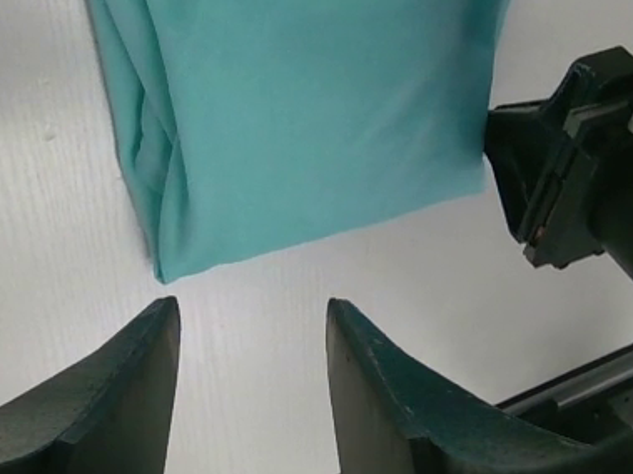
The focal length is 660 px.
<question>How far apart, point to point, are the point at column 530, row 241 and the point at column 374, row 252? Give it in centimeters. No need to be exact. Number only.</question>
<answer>11</answer>
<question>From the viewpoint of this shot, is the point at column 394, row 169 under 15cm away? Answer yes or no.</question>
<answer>No.</answer>
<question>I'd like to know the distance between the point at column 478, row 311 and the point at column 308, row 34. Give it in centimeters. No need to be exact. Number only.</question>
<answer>28</answer>
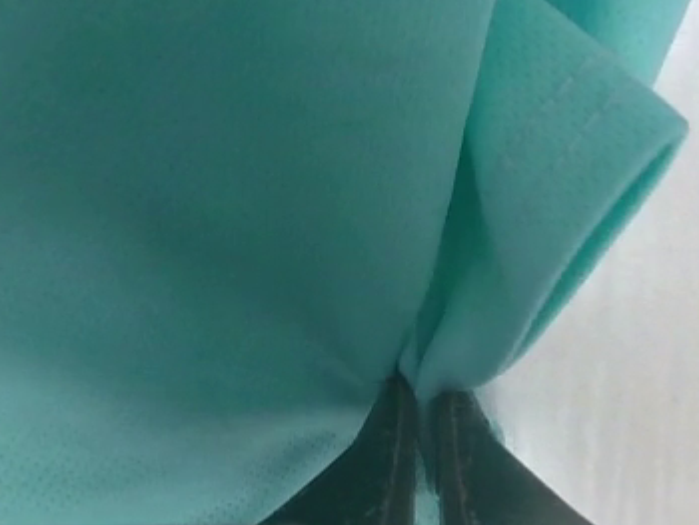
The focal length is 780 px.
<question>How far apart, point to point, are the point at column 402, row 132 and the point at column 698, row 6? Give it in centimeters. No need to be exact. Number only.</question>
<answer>6</answer>
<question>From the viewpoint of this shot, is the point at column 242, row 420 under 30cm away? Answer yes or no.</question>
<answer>Yes.</answer>
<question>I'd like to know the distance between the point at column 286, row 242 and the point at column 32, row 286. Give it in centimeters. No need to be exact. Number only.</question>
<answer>5</answer>
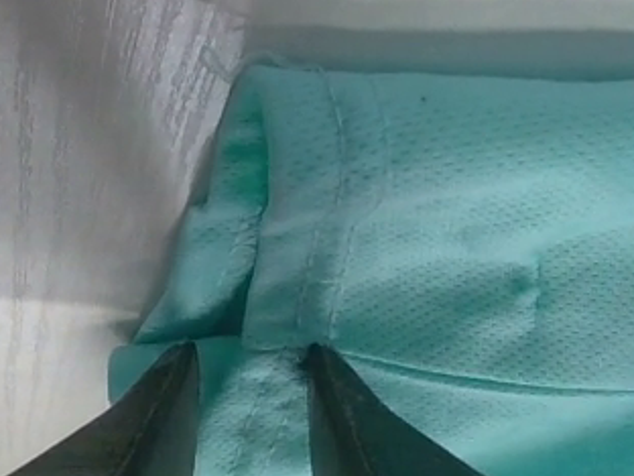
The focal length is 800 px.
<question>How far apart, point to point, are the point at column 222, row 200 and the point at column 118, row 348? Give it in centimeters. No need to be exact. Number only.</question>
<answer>5</answer>
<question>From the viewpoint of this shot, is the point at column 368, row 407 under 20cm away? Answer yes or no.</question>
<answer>Yes.</answer>
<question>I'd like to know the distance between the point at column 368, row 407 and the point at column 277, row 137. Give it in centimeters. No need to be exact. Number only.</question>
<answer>4</answer>
